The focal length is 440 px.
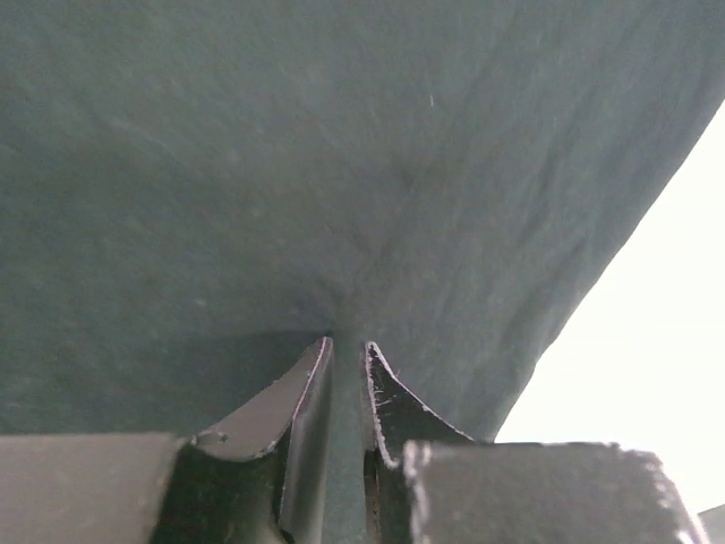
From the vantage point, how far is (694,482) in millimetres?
289

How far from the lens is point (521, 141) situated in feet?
0.56

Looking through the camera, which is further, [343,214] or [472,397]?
[472,397]

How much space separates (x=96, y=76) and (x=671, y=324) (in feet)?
0.91

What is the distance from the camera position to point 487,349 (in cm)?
19.2

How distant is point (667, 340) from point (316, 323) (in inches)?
7.87

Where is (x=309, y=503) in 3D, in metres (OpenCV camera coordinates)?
(-0.012, 0.046, 0.088)

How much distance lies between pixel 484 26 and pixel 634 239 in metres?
0.12

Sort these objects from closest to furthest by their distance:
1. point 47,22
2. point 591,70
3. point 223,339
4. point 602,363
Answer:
point 47,22
point 223,339
point 591,70
point 602,363

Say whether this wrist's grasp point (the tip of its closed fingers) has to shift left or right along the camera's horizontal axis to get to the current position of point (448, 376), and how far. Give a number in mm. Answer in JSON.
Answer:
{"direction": "right", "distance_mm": 41}

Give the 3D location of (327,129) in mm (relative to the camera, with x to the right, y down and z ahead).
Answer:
(-13, -47, 142)

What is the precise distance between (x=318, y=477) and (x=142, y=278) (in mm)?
80

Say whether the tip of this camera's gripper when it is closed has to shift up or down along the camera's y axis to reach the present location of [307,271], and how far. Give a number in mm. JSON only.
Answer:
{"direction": "up", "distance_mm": 26}

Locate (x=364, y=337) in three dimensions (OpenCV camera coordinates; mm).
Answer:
(-2, 23, 167)

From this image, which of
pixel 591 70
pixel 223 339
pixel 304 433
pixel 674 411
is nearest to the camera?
pixel 304 433

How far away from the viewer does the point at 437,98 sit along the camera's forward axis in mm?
153

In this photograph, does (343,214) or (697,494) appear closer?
(343,214)

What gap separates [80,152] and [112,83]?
21 mm

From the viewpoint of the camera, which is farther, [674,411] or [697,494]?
[697,494]

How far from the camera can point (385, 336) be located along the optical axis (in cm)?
17.1

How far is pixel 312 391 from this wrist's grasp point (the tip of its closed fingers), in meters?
0.05

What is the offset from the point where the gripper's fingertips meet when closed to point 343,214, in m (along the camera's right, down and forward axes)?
(-0.001, -0.045, 0.003)

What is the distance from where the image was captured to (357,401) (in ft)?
0.57

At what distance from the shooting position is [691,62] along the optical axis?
7.51 inches

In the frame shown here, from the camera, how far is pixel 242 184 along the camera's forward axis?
13.7 centimetres

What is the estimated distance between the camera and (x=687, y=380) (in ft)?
0.84
